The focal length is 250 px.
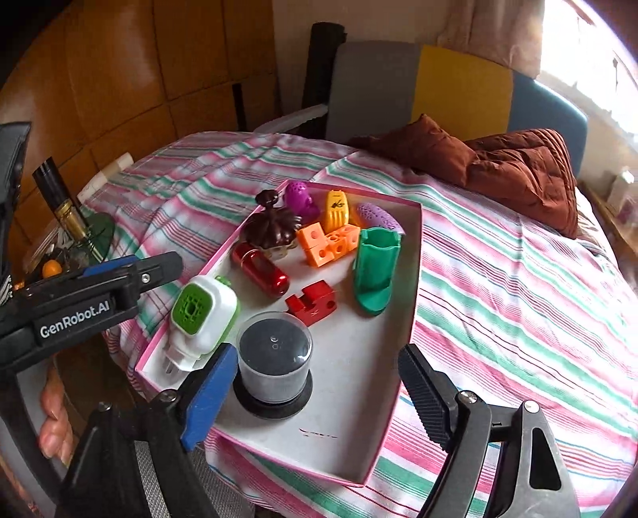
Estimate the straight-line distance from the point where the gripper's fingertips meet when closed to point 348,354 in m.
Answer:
0.068

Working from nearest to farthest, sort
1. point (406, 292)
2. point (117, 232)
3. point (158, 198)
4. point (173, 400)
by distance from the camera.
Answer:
point (173, 400) < point (406, 292) < point (117, 232) < point (158, 198)

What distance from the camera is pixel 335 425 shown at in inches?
5.95

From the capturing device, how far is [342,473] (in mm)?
126

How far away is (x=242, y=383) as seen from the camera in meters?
0.149

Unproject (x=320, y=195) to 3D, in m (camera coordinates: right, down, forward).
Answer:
(0.004, -0.110, 0.313)

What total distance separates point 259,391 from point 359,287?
0.131 metres

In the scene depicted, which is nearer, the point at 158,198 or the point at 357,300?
the point at 357,300

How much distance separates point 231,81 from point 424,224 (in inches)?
48.25

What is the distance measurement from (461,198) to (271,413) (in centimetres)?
40.9

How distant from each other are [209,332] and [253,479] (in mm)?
119

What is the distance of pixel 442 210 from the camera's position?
12.31 inches

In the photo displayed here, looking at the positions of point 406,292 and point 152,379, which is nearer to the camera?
point 152,379

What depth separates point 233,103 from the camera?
38.23 inches

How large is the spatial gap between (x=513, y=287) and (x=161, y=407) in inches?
13.52

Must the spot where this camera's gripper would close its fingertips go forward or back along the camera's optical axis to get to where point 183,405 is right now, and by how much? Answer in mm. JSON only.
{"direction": "back", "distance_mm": 63}

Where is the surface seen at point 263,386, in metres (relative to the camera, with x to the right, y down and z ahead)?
(-0.030, 0.060, 0.124)

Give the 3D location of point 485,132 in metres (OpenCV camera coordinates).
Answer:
(0.617, -0.538, 0.618)

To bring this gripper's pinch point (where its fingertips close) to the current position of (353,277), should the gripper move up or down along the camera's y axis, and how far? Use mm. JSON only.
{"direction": "up", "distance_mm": 37}

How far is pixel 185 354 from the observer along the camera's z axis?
0.535 feet

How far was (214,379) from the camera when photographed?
8.7 cm

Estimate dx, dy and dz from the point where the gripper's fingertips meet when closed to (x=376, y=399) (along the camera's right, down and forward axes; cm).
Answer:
(4.3, 5.3, 3.2)

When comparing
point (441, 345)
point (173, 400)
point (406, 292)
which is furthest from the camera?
point (406, 292)

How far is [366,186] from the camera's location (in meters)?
0.362

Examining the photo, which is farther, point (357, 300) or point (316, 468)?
point (357, 300)

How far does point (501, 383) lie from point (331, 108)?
1132 millimetres

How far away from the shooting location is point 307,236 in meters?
0.227
